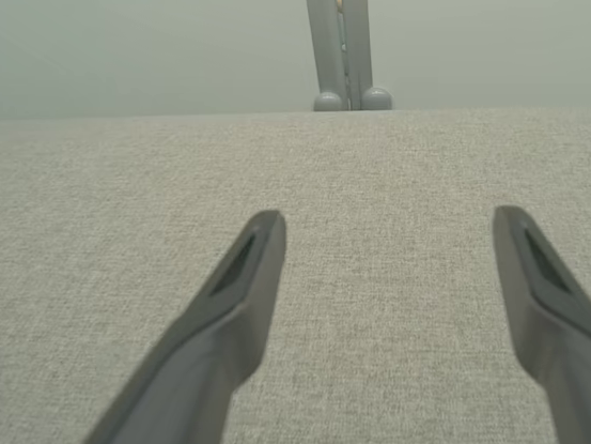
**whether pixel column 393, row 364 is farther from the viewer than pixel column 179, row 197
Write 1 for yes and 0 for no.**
0

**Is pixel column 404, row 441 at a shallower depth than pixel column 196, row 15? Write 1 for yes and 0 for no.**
1

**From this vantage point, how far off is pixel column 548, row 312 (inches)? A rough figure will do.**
3

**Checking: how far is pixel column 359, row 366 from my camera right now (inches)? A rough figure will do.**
8

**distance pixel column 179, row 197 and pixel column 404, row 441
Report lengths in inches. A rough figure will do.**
8

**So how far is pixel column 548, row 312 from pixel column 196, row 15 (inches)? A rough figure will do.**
26

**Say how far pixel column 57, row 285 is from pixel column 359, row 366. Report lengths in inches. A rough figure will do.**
6

